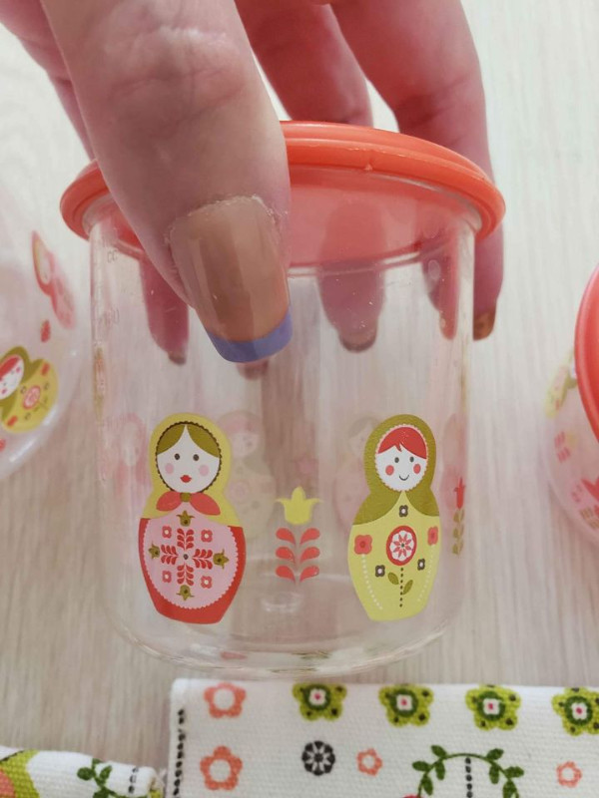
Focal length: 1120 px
(1) Let's figure out how wide the clear glass container near (295, 432) is. (in inches) Number only.
Solution: 2.8
(2) So how far is the orange plastic lid near (347, 158) from the clear glass container near (295, 432) in inches? Number only.
Solution: 2.2
(3) Guess the length of the clear glass container near (295, 432). (in inches) Number only.
Solution: 4.0
(4) How far does the orange plastic lid near (347, 158) extend at its longest in inches? Number only.
Solution: 2.6
(5) Identify whichever of the orange plastic lid near (347, 158) and the clear glass container near (295, 432) lies farther from the camera.
Solution: clear glass container
